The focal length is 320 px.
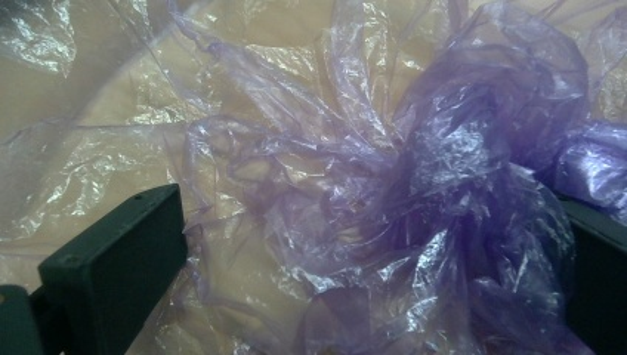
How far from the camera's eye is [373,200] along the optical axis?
89mm

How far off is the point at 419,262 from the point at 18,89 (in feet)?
0.529

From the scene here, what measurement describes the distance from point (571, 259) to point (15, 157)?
17.0 centimetres

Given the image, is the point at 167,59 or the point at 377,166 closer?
the point at 377,166

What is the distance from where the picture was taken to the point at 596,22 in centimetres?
12.7

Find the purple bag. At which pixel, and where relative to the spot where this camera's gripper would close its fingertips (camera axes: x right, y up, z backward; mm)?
(414, 193), offset (16, 3, 34)

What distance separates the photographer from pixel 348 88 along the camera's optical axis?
111mm

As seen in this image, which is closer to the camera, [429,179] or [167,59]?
[429,179]

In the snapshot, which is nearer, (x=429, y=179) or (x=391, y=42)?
(x=429, y=179)

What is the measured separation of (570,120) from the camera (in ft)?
0.275

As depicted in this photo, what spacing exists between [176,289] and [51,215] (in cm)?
6.0

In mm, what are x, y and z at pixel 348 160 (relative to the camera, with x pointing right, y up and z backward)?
(11, 5, -97)

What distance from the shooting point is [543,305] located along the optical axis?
67 mm

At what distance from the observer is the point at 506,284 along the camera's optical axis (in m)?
0.069

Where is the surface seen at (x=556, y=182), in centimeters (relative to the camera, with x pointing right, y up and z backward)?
(6.1, -0.1, -7.9)

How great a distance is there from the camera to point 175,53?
0.445 ft

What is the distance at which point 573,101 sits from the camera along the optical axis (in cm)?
8.5
